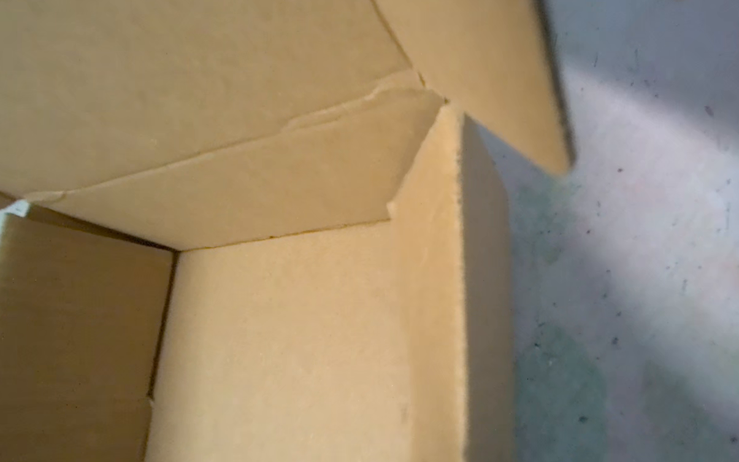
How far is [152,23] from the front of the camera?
78mm

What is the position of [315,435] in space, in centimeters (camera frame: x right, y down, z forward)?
(-1.6, 6.3, 13.8)

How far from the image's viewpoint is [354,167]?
0.110 meters

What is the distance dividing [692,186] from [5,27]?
0.160m

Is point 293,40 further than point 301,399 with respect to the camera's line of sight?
No

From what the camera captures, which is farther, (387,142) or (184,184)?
(184,184)

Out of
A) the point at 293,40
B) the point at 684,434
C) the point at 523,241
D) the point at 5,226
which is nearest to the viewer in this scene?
the point at 293,40

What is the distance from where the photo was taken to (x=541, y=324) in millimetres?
122

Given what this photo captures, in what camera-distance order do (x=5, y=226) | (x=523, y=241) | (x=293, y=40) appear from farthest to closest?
(x=5, y=226) > (x=523, y=241) > (x=293, y=40)

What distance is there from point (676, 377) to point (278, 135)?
0.122 meters

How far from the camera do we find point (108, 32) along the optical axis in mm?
81

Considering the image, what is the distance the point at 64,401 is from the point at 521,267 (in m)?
0.162

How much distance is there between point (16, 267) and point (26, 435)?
5.1cm

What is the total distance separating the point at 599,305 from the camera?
0.116 m

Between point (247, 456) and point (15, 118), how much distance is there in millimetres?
108

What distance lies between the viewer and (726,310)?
0.100 m

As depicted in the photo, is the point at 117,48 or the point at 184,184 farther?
the point at 184,184

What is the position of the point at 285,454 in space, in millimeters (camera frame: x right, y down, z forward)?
(-26, 70, 142)

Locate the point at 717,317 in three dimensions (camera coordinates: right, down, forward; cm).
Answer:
(10.0, 2.3, 10.0)

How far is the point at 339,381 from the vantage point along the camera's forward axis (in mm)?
137

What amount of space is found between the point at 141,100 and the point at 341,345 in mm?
81

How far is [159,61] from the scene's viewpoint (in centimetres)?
8.6

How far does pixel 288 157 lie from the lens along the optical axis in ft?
0.360
